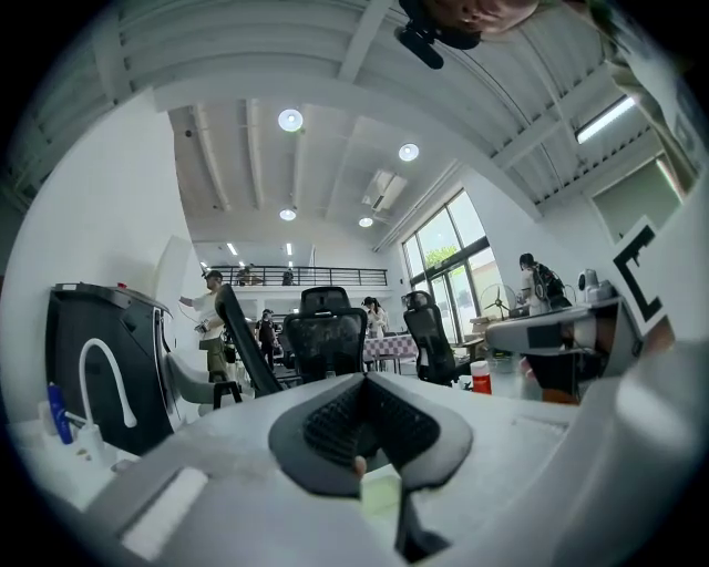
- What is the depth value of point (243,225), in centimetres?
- 543.0 centimetres
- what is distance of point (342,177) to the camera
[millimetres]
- 4998 millimetres
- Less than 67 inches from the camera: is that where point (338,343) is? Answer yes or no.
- yes
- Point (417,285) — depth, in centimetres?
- 601.2 centimetres
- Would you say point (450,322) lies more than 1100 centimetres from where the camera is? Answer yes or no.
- no
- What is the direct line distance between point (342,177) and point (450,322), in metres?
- 5.808 metres
